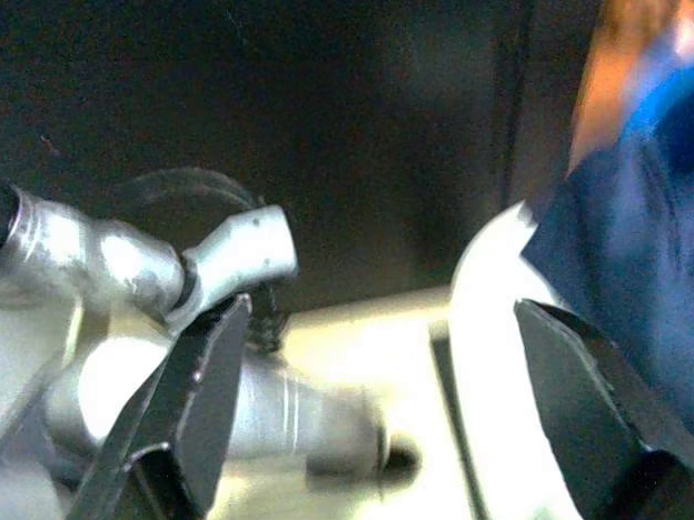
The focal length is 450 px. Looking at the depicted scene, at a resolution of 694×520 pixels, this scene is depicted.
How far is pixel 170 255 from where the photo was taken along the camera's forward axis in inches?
12.86

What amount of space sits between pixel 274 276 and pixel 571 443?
1.000 ft

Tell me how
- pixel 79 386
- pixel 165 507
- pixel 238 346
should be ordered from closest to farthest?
pixel 165 507 < pixel 238 346 < pixel 79 386

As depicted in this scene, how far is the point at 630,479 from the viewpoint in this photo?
7.2 cm

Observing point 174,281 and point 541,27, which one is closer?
point 174,281

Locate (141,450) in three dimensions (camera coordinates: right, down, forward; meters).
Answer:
(-0.030, 0.028, 0.067)

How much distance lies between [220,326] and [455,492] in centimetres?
72.0

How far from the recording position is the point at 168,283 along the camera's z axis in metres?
0.320

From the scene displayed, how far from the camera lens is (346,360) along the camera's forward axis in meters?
0.824

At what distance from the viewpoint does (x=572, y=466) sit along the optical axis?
0.089 m

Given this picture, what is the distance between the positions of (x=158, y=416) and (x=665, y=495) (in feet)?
0.261

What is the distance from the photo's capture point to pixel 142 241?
0.315m

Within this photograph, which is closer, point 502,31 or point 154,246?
point 154,246

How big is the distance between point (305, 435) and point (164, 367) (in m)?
0.321

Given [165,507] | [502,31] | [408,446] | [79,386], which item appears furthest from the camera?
[408,446]

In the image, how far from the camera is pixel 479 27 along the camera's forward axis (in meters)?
0.502

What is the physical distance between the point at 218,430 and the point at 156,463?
0.019 metres

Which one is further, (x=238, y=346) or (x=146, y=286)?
(x=146, y=286)

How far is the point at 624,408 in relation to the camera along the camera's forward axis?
0.240 ft

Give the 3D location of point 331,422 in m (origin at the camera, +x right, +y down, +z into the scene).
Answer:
(-0.014, 0.147, 0.410)

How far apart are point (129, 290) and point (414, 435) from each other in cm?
58.5

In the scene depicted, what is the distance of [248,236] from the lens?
0.355 m

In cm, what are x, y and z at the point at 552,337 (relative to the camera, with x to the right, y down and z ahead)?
(4.5, 1.7, 9.9)
